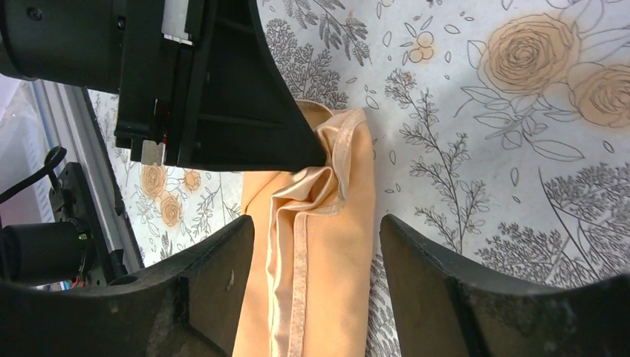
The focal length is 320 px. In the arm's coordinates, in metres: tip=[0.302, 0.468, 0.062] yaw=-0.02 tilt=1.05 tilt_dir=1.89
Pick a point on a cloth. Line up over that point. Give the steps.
Cloth: pixel (309, 207)
Where the gripper would land: (352, 219)
Error right in the image ≈ -0.017 m
Error up in the image ≈ 0.007 m
Image right, in the arm's axes = (cos(yaw), sin(yaw)) = (cos(-0.02), sin(-0.02)) = (1.000, -0.020)
Image up, in the arm's axes = (-sin(yaw), cos(yaw)) = (0.020, 1.000)
Move = error right × image right + error up × image up = -0.017 × (1.000, -0.020) + 0.007 × (0.020, 1.000) = (-0.017, 0.007) m
Goal = tip + move = (0.302, 0.468) + (-0.017, 0.007) = (0.285, 0.475) m
Length of the move = √((-0.017)² + 0.007²) = 0.018 m
Lined up before the move (within 0.02 m)? 0.018 < 0.02, so yes
